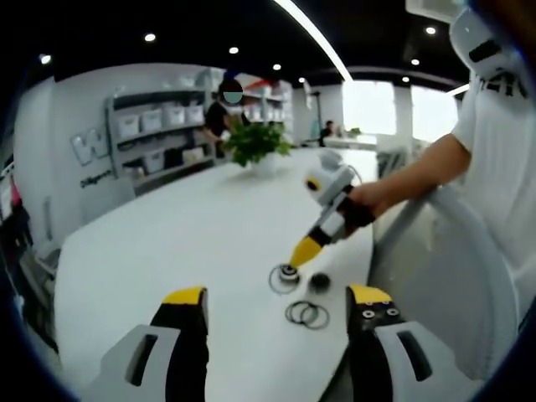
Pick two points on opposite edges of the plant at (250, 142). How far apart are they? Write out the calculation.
Actual span ≈ 31.8 cm
Opposite edges: (224, 149), (283, 134)
Span in the image = √((283 − 224)² + (149 − 134)²) = 61 px
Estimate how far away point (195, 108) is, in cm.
203.2
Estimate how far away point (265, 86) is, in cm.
312.4
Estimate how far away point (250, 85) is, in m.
3.160
